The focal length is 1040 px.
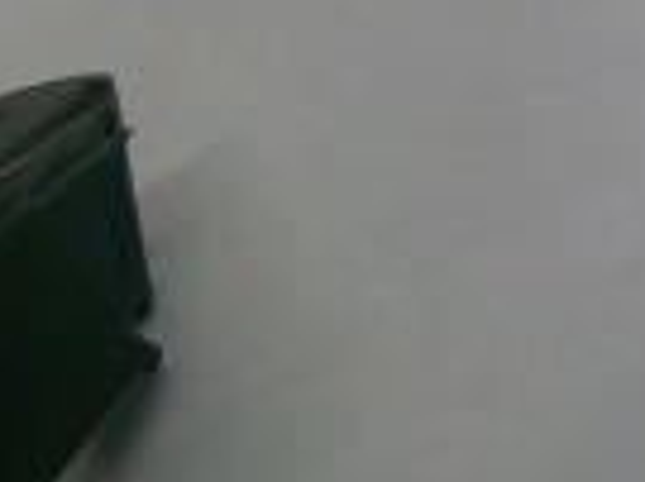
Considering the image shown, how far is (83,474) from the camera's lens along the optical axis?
0.101 metres

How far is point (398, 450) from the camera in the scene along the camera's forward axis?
95mm

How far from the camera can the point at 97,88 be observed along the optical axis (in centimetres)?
8.7

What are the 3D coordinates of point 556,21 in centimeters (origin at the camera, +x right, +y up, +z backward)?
(2.4, 2.3, -10.4)

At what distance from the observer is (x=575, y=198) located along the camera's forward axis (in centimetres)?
9.8

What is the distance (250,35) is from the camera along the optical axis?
110 mm

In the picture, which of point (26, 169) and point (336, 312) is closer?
point (26, 169)

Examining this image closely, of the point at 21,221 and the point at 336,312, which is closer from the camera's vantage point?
the point at 21,221

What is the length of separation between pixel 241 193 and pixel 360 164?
0.012 m

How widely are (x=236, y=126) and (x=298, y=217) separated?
12mm

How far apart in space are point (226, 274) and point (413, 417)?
0.88 inches

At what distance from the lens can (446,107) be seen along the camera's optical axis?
10.3 centimetres

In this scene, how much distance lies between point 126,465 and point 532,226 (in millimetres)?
42

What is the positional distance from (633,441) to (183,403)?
4.1 cm

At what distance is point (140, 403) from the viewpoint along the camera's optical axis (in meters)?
0.102

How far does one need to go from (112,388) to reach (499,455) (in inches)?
1.31

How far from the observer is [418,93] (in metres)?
0.105

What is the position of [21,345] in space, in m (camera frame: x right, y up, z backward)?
(-0.020, -0.007, -0.078)

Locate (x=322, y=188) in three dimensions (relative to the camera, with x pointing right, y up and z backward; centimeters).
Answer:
(0.0, 0.5, -10.4)

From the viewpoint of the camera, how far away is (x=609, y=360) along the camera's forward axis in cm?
9.3
